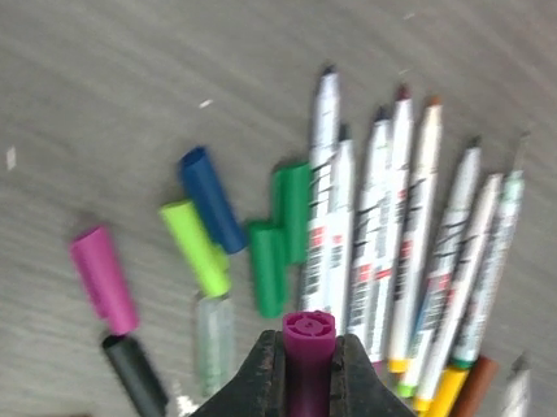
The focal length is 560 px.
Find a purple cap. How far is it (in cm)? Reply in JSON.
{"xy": [90, 250], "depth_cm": 19.6}
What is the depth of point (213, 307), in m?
0.234
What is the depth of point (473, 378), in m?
0.313
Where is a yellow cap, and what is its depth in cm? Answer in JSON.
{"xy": [453, 377], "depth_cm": 30.0}
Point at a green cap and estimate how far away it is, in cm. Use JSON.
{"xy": [205, 256], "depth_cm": 21.6}
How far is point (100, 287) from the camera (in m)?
0.202
